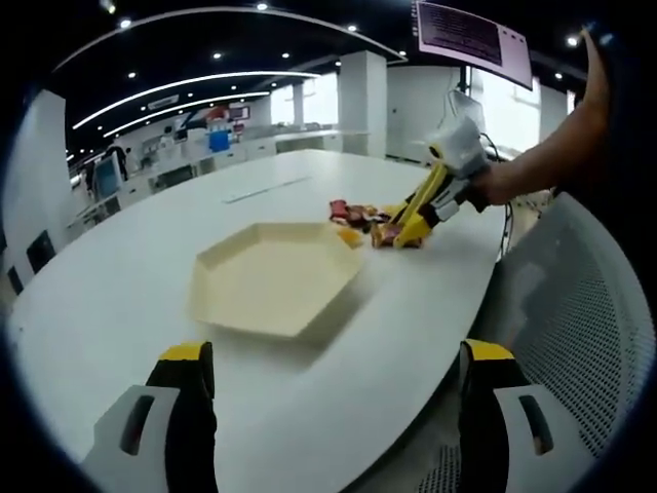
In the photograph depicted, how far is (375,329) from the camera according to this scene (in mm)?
205

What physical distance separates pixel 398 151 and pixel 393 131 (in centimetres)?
50.0

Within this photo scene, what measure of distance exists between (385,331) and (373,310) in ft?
0.098

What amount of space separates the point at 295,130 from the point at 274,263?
4813mm

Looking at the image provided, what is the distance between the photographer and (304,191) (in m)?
0.563

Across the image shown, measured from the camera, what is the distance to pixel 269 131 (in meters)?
3.958

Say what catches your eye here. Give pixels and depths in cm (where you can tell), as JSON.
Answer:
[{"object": "tray", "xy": [277, 277], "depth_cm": 26.5}, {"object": "white table", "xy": [123, 288]}, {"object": "grey mesh chair", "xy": [585, 318]}]

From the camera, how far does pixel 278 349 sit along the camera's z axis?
18.5cm

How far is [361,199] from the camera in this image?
0.500 m

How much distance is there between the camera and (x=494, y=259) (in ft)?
0.963

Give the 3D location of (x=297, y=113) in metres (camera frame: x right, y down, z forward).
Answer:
(-1.099, -3.881, 5.206)

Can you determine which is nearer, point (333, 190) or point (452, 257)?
point (452, 257)

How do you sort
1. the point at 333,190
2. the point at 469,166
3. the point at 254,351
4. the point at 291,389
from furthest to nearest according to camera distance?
the point at 333,190, the point at 469,166, the point at 254,351, the point at 291,389

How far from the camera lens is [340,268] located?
0.893 ft

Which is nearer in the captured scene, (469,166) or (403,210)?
(469,166)

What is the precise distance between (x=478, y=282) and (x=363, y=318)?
17.3cm

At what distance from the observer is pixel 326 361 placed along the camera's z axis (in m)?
0.177

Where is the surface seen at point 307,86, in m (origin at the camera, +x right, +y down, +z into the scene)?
(-0.794, -4.548, 4.746)
